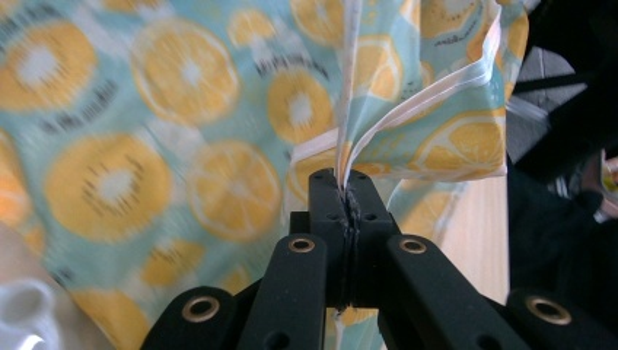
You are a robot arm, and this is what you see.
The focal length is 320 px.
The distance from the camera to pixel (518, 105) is 1.253 meters.
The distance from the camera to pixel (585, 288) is 0.268 meters.
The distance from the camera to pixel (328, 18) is 0.227 meters.
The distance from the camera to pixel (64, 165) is 0.129 meters.
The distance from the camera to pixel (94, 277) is 0.125 meters.
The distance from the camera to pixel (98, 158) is 0.136 meters.
